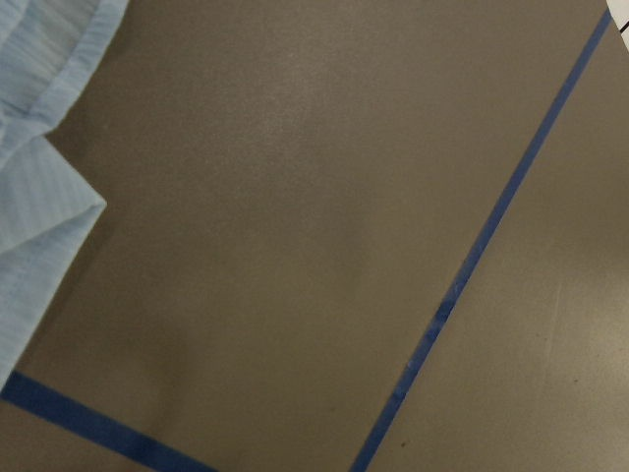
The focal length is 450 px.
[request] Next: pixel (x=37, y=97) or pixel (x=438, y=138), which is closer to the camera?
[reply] Pixel (x=37, y=97).
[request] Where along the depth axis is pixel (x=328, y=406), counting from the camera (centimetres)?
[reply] Approximately 22.2 cm.
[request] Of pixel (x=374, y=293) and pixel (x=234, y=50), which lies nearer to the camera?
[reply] Pixel (x=234, y=50).
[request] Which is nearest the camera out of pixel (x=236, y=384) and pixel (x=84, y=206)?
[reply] Pixel (x=84, y=206).
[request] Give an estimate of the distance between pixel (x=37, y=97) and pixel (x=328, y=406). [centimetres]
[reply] Approximately 17.8 cm.
